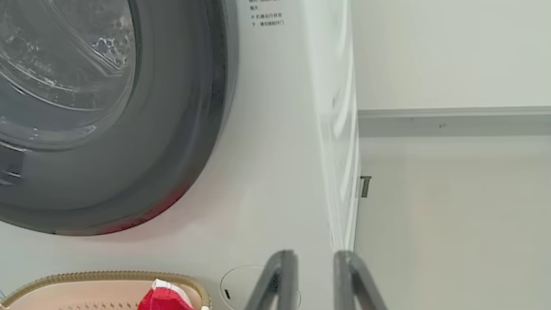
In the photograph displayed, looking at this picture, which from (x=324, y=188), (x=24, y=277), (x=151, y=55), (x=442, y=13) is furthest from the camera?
(x=442, y=13)

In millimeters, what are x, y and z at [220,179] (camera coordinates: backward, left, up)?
(-499, 57, -27)

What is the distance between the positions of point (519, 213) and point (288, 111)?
55.0cm

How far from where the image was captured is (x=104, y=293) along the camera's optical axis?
0.59m

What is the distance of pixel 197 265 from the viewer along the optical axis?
57.2 cm

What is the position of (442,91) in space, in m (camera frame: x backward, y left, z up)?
(-0.997, -0.351, 0.131)

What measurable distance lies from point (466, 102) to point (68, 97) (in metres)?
0.78

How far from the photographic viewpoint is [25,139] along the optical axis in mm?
537

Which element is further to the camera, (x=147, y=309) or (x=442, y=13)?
(x=442, y=13)

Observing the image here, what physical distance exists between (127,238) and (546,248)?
620 millimetres

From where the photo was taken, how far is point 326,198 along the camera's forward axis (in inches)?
19.25

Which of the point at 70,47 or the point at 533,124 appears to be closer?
the point at 70,47

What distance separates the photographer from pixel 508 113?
1.00 metres

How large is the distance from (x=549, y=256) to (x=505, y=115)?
15.79 inches

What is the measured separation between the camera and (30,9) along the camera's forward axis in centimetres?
49.4

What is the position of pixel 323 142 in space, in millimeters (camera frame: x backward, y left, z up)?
(-464, -47, 12)

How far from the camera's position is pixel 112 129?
47.1cm

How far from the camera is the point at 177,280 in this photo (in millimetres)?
549

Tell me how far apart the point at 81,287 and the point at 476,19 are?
2.684ft

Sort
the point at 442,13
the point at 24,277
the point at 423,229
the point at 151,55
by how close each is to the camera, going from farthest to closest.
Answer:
the point at 442,13 > the point at 423,229 > the point at 24,277 > the point at 151,55

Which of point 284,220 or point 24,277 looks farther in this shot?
point 24,277

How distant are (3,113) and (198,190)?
24.4 cm

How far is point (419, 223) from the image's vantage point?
0.80 meters
